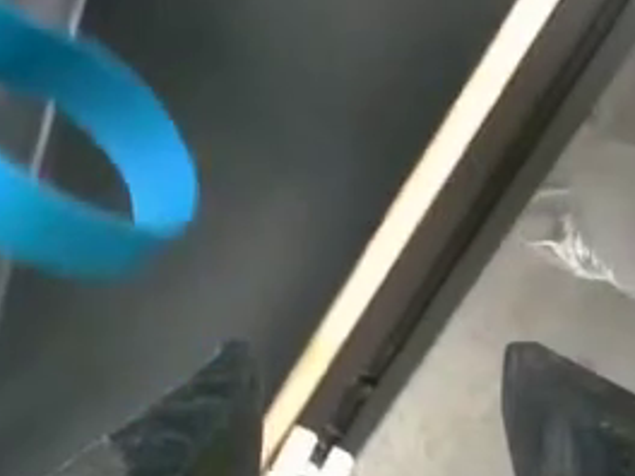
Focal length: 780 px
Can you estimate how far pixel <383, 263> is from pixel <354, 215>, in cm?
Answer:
Close to 1.6 centimetres.
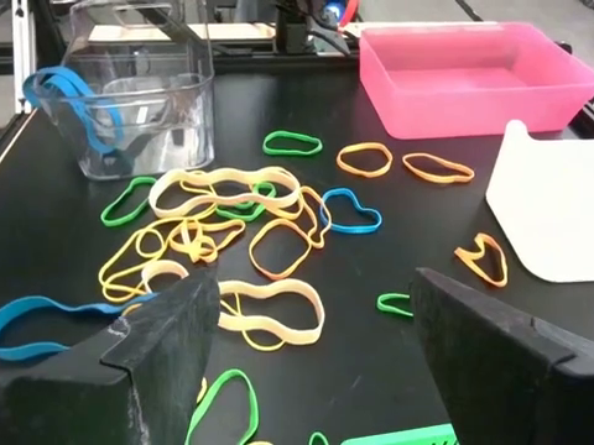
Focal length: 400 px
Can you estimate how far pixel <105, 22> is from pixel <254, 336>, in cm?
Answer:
Close to 52.1 centimetres.
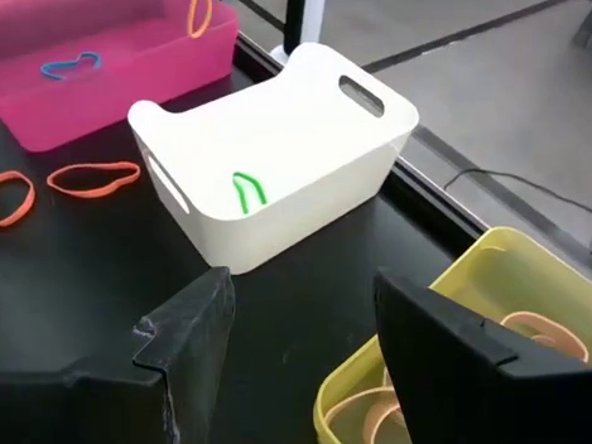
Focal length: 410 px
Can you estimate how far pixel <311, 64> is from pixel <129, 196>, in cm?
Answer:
Close to 20.2 centimetres.
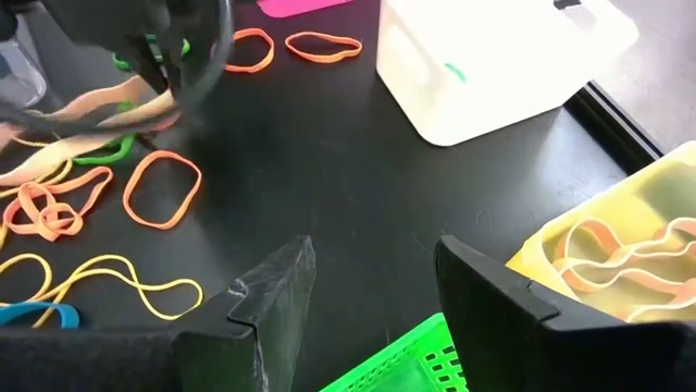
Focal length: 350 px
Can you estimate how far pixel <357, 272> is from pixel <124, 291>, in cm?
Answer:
Close to 15.7 centimetres.
